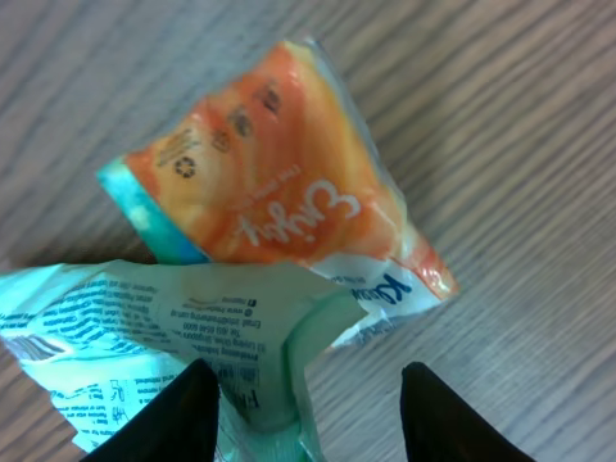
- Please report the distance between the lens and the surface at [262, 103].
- Maybe 0.127 m.
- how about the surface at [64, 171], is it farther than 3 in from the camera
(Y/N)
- Y
